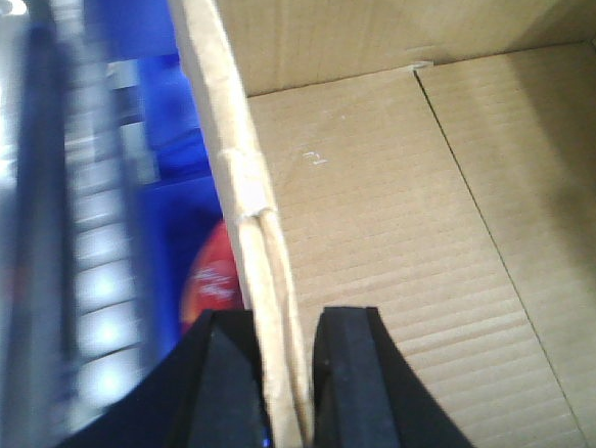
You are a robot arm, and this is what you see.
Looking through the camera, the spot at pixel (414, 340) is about 29.3 cm away.
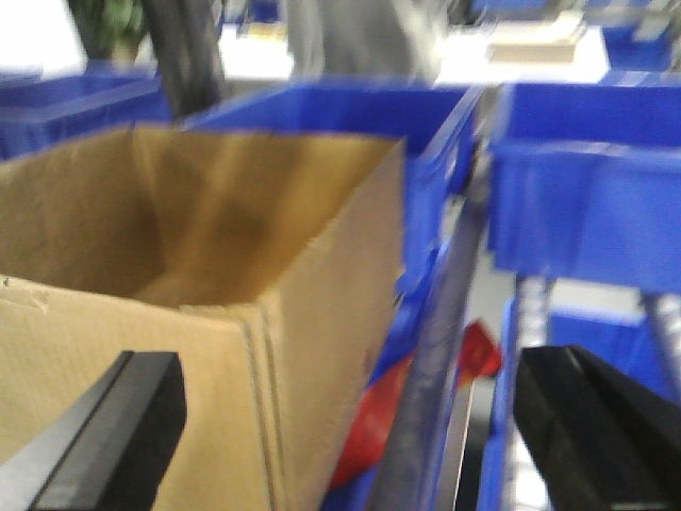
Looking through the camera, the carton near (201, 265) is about 64.7 cm away.
